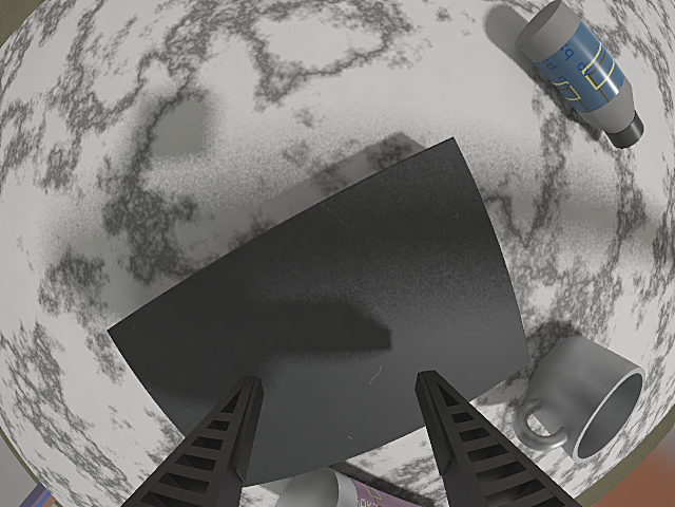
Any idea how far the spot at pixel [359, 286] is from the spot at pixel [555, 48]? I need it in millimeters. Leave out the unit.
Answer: 162
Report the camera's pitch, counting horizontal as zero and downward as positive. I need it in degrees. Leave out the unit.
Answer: 81
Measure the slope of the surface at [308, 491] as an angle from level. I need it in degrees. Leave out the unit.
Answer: 90
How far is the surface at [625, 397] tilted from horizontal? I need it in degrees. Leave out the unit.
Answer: 90
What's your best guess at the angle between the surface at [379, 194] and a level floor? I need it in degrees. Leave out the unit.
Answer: 0
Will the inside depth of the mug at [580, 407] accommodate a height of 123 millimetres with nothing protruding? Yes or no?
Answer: No
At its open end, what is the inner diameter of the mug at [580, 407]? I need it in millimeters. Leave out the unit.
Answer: 66
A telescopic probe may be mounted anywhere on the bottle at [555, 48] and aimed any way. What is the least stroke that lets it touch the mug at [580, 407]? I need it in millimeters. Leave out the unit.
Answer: 132
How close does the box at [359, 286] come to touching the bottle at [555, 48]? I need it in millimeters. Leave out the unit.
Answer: 88
